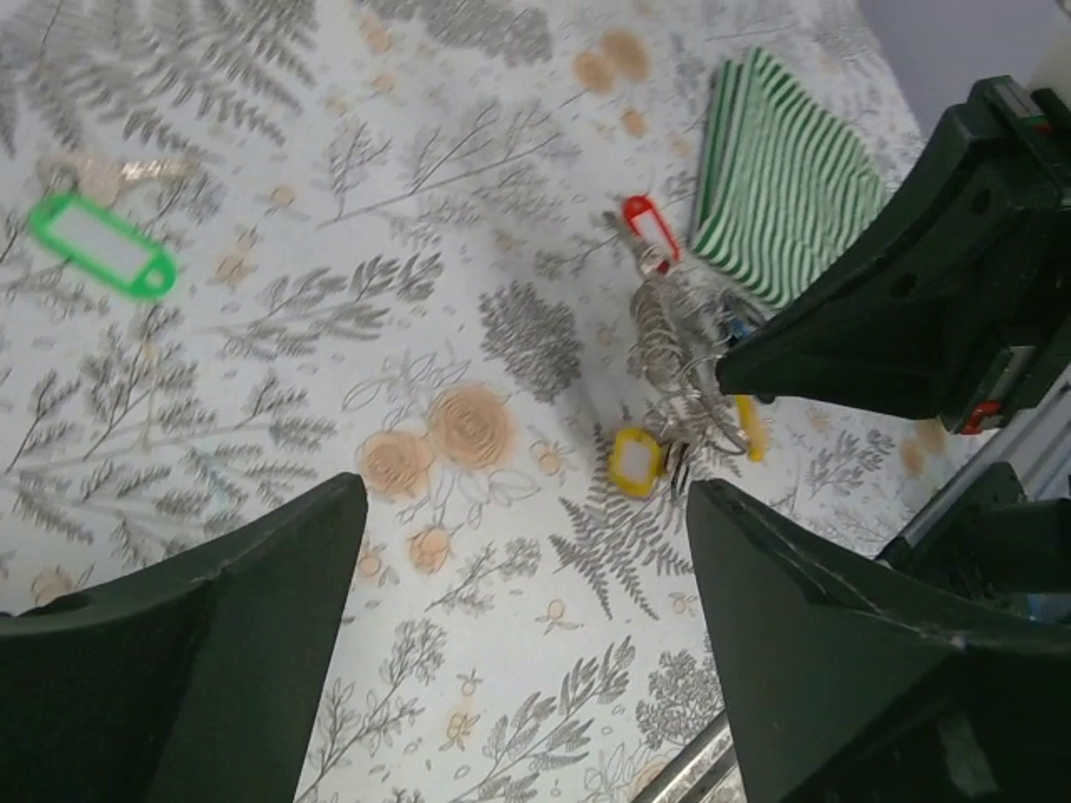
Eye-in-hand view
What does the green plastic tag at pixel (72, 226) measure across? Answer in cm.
roughly 2.4 cm
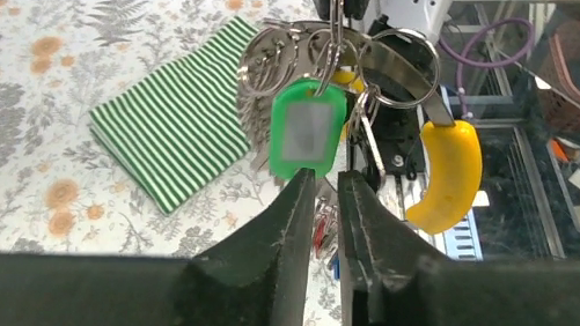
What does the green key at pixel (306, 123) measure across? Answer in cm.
roughly 2.0 cm
